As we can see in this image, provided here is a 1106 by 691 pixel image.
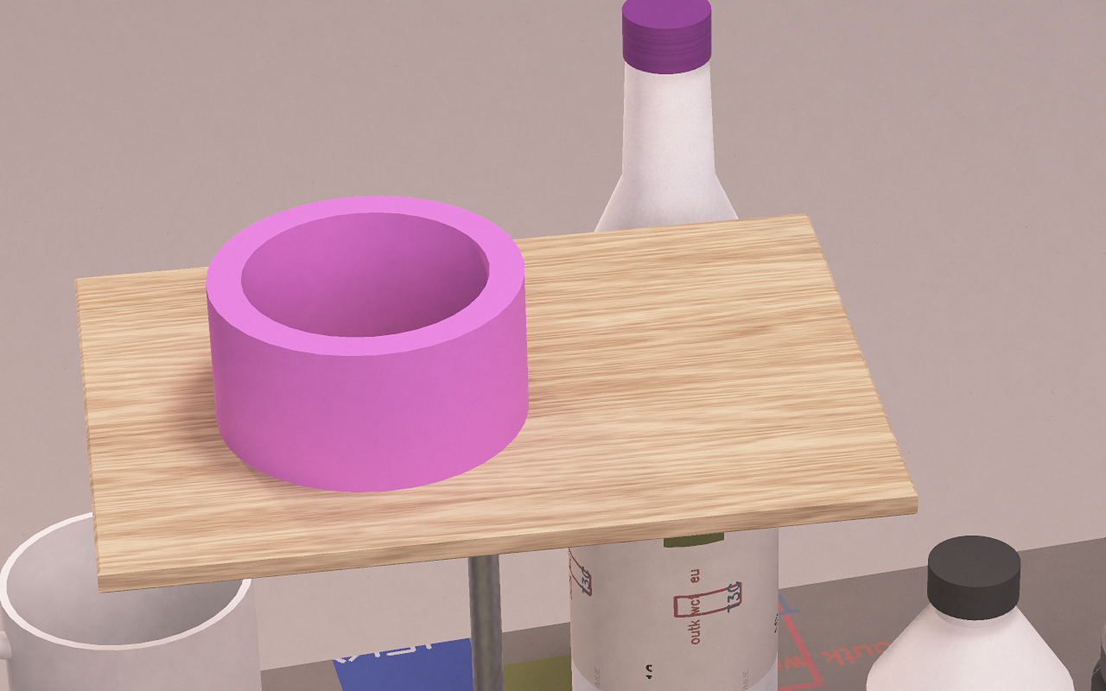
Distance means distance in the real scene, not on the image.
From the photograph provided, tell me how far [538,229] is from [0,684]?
80.7 cm

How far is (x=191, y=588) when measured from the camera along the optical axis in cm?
154.3

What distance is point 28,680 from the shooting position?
58.24 inches

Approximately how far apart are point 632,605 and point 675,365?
0.620 ft

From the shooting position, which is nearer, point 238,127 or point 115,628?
point 115,628

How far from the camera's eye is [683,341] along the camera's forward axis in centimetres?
132.5

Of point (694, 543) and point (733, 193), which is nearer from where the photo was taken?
point (694, 543)

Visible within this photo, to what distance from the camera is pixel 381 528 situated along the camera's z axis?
1237 mm

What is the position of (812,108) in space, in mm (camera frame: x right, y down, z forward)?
(248, -227, 3987)

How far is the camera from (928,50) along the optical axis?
408.4 centimetres

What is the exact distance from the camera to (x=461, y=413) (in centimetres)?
125.1

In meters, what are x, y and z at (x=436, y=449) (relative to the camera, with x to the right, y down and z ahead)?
(-0.035, 0.031, 1.252)

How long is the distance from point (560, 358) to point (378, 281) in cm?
6.3

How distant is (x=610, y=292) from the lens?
1353 mm

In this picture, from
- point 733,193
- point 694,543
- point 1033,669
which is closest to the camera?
point 1033,669

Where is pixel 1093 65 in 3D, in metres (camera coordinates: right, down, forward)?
(0.525, -0.272, 4.049)

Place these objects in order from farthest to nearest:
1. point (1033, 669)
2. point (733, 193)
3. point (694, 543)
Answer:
point (733, 193) → point (694, 543) → point (1033, 669)

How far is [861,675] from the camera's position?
158.2 centimetres

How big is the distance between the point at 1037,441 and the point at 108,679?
6.841 feet

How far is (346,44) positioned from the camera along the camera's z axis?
4.13 metres

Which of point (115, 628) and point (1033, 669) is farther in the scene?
point (115, 628)

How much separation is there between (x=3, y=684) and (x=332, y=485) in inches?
78.72

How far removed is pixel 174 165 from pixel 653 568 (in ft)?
8.19
